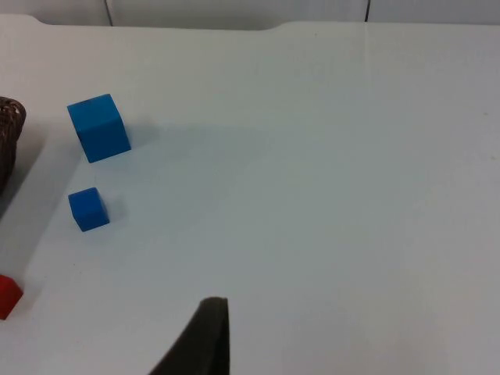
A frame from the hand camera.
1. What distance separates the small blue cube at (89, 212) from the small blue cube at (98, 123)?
10.5 centimetres.
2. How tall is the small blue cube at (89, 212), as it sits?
2.8 centimetres.
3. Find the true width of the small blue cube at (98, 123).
4.8 centimetres.
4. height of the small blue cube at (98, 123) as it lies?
5.1 centimetres.
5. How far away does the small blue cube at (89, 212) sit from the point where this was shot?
46.8 centimetres.
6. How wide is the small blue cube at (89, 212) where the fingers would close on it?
3.0 centimetres.
